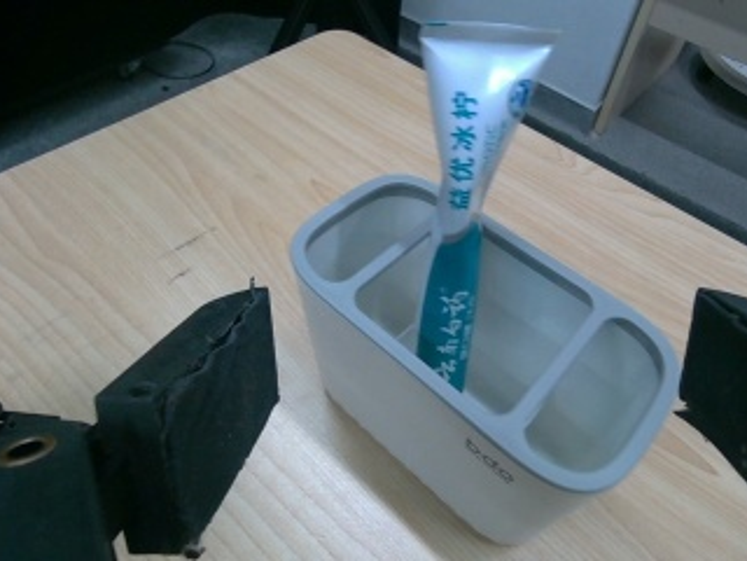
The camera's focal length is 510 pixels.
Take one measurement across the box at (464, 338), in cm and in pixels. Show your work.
Physical size ≈ 14.9 cm
Edge pixels: (323, 210), (620, 478)
Size in the image = √((620 − 323)² + (478 − 210)²) = 400 px
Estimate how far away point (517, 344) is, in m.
0.248
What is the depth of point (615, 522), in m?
0.255
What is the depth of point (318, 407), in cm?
27.6
